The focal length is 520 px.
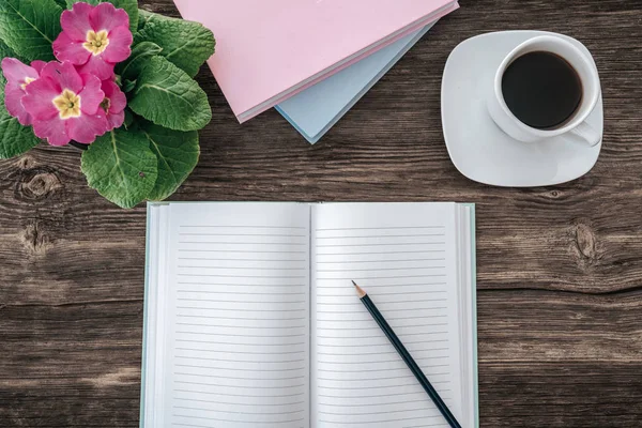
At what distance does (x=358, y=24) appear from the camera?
63 centimetres

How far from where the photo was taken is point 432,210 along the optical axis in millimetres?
648

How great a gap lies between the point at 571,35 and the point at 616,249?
0.28m

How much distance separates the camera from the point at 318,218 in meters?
0.64

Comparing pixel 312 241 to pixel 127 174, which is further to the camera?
pixel 312 241

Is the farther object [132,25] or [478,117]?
[478,117]

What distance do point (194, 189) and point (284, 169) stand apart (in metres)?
0.12

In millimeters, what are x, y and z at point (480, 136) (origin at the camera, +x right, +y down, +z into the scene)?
(199, -96, 643)

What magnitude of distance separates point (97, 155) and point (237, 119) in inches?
7.7

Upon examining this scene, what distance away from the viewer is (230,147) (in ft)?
2.20

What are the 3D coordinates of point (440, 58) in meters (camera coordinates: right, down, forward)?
(0.15, -0.20, 0.67)

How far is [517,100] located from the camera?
0.61 metres

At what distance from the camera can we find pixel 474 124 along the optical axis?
0.64m

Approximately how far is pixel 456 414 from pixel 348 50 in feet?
1.54

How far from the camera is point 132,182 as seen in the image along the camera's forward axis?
0.52 metres

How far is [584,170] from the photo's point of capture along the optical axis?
25.5 inches

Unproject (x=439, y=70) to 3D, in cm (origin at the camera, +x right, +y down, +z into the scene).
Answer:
(15, -19, 67)

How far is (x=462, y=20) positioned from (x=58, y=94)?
19.2 inches

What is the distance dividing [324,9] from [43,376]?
1.92 ft

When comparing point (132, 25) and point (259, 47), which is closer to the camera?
point (132, 25)

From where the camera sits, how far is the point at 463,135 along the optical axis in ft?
2.11
